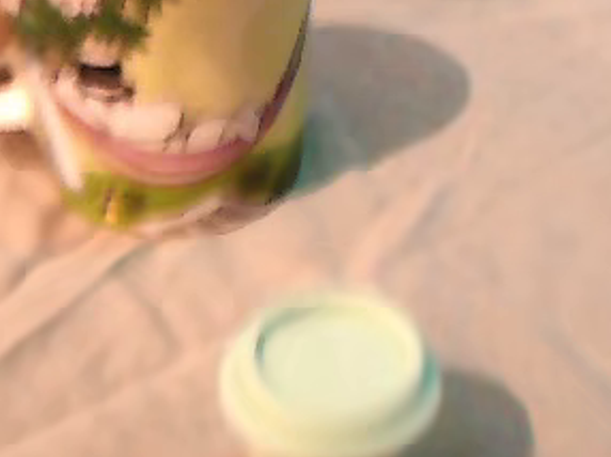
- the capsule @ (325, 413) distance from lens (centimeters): 14.5
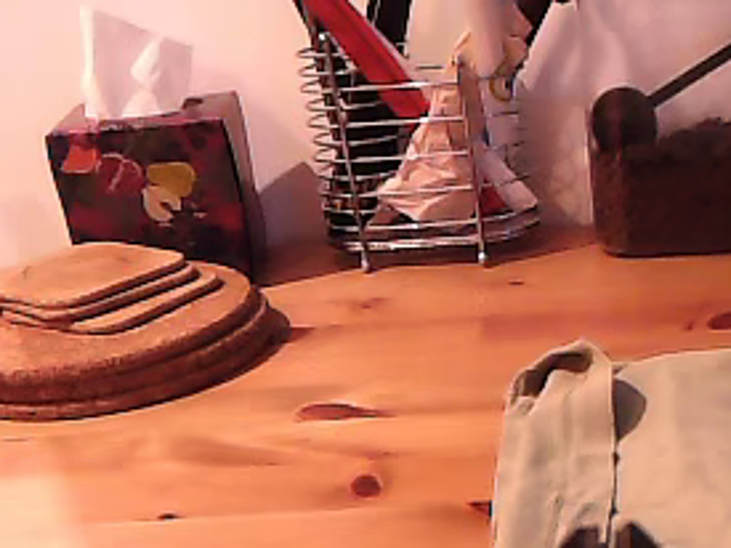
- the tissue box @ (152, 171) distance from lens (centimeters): 83.5
